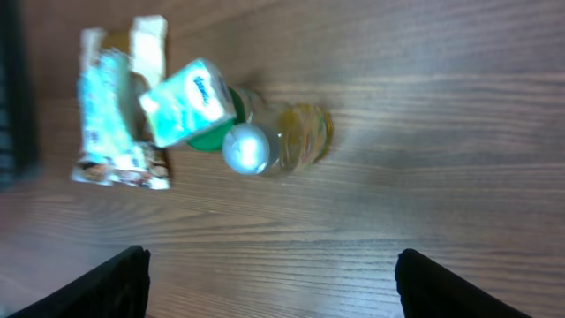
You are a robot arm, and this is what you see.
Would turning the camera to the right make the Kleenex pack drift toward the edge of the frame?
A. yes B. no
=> A.
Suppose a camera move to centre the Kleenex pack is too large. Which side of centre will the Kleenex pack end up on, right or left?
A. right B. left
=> A.
